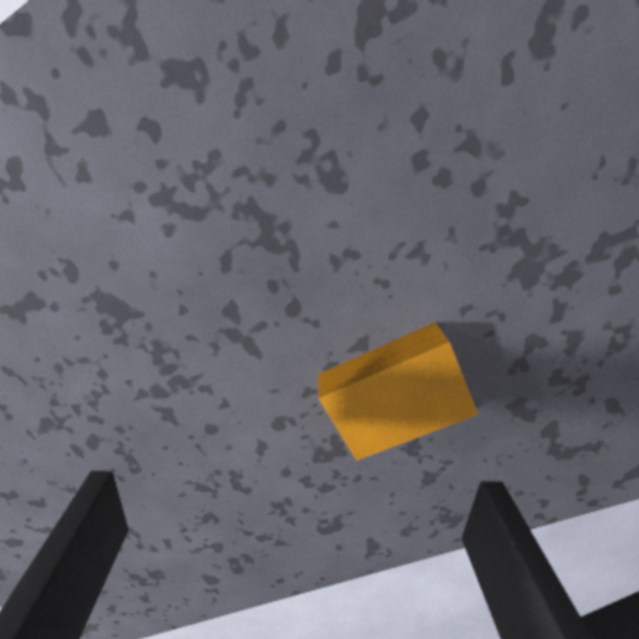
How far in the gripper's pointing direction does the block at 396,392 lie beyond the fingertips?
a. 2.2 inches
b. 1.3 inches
a

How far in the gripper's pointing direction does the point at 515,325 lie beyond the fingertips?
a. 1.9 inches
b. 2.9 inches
b

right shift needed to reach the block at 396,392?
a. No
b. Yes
b

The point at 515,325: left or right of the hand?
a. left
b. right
b

